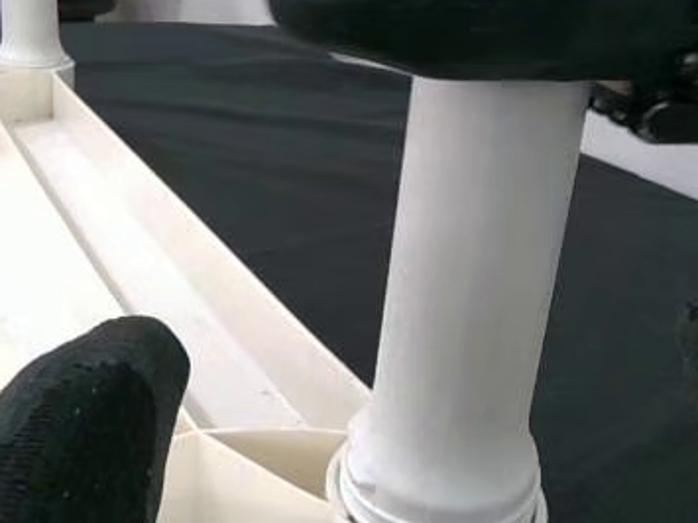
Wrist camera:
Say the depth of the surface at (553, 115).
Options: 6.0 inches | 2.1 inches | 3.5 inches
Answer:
6.0 inches
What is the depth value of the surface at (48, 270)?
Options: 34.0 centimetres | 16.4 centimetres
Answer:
34.0 centimetres
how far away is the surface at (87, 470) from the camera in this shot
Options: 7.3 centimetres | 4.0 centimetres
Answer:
7.3 centimetres
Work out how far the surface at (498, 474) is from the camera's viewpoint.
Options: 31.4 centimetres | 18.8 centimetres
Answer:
18.8 centimetres
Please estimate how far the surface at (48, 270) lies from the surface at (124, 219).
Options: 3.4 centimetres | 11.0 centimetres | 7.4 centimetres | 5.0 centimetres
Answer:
7.4 centimetres
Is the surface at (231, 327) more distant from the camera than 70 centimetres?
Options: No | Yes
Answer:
No
